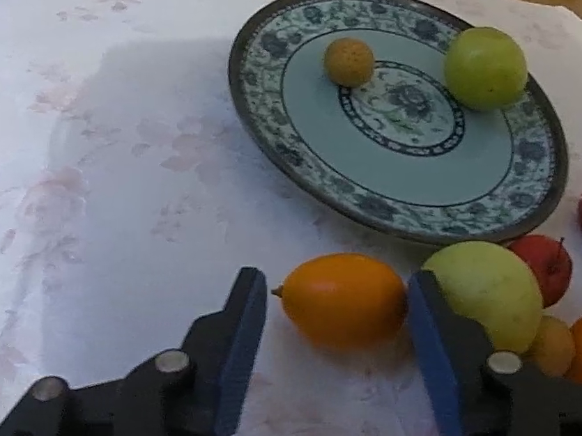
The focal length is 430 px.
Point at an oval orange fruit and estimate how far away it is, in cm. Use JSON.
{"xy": [343, 308], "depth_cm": 11.5}
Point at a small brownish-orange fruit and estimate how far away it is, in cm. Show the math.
Location: (348, 61)
Edges: (323, 63), (374, 63)
Apparent size = 374 - 323 = 51 px
Actual size: about 2.4 cm
Distance from the camera = focal length * actual size / apparent size = 430 * 2.4 / 51 = 20.2 cm
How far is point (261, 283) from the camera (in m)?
0.111
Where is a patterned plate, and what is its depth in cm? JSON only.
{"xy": [531, 141], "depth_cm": 21.1}
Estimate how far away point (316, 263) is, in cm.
12.5
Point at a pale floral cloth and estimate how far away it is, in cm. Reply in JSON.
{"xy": [71, 182], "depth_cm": 14.7}
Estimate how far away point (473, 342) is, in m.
0.085
